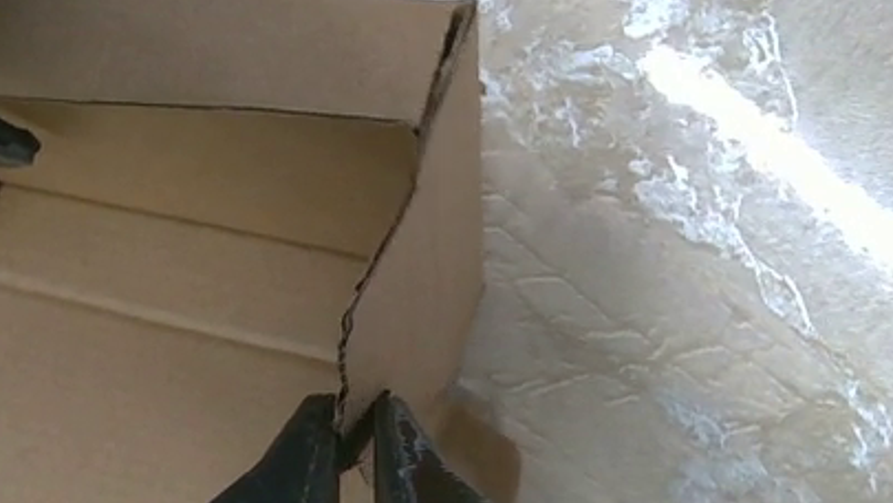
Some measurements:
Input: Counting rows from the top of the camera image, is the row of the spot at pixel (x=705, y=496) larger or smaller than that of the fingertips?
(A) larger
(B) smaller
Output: (A) larger
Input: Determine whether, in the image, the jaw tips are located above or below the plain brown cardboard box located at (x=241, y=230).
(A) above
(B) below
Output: (B) below
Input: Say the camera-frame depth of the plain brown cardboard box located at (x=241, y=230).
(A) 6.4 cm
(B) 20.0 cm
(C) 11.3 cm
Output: (B) 20.0 cm
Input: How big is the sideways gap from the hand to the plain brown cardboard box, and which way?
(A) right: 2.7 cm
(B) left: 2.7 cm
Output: (B) left: 2.7 cm
